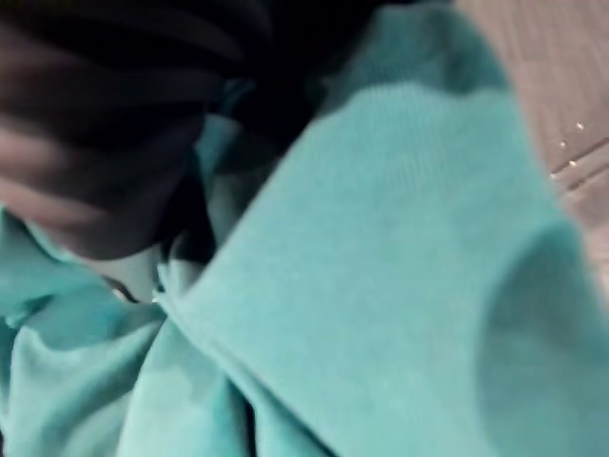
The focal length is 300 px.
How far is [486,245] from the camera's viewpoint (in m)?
0.060

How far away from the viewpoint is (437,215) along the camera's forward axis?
0.199 feet

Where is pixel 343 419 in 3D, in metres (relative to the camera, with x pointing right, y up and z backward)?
(0.009, -0.033, -0.056)

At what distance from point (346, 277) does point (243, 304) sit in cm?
2.2

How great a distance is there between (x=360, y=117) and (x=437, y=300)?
41 millimetres

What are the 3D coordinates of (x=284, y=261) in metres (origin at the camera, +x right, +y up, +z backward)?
(-0.003, -0.003, -0.062)

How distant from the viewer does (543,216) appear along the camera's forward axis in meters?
0.062

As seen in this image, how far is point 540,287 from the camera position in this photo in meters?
0.061

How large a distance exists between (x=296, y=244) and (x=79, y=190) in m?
0.045

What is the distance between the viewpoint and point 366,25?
64 mm

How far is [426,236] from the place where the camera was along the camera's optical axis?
2.38 inches

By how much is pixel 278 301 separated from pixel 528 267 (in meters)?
0.051

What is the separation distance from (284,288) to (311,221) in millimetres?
15

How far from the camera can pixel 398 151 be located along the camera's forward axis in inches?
2.45

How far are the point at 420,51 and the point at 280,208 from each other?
44mm

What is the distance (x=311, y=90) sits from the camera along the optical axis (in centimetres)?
7.2

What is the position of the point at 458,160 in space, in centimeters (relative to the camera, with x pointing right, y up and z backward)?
(3.3, 1.8, -6.2)

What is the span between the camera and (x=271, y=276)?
0.204 feet
